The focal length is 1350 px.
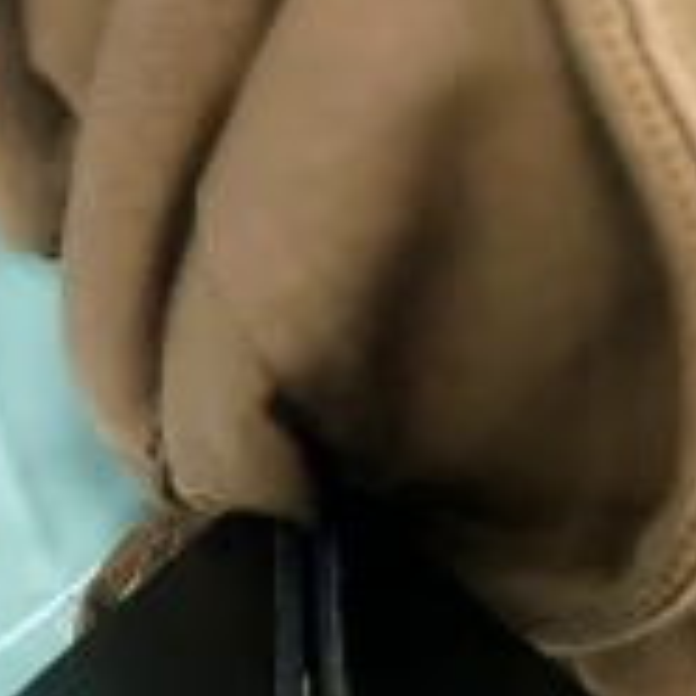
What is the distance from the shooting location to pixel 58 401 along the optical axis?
0.642 ft

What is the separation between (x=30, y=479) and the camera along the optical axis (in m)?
0.196

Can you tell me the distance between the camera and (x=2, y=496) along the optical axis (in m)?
0.194

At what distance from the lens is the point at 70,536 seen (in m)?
0.204

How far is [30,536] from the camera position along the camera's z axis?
0.199 meters

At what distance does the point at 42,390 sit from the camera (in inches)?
7.60
